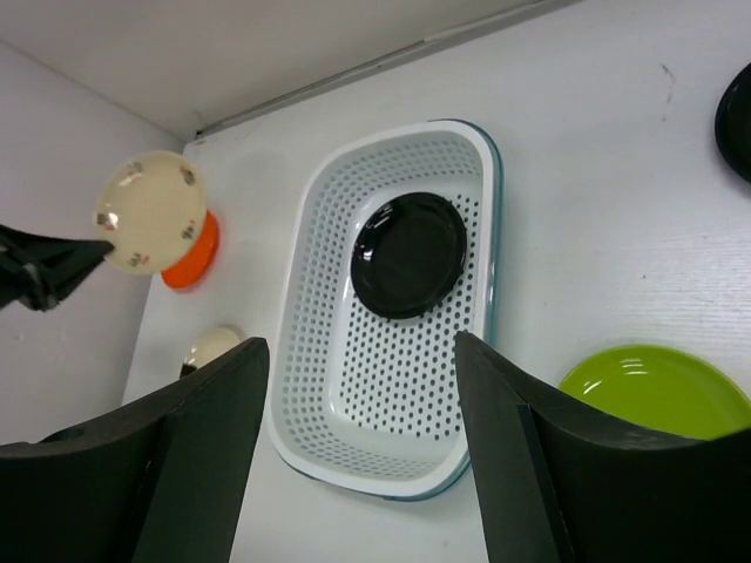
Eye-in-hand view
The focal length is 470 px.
Is a small rightward camera yaw a good way to centre the orange plate at pixel (189, 270)?
no
To bring the cream plate at pixel (149, 211) to the middle of the view, should the viewport pan left or right?
left
Would the orange plate at pixel (189, 270) be cut away before the middle if you cropped the photo bit by bit from its left side?
yes
